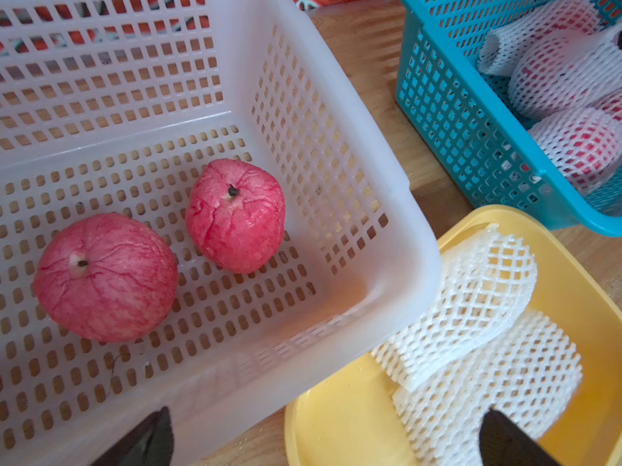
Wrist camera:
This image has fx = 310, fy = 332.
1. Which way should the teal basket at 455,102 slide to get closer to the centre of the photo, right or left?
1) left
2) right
1
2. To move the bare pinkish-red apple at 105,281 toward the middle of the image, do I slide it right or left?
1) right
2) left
1
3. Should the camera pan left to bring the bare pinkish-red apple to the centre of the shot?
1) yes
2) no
1
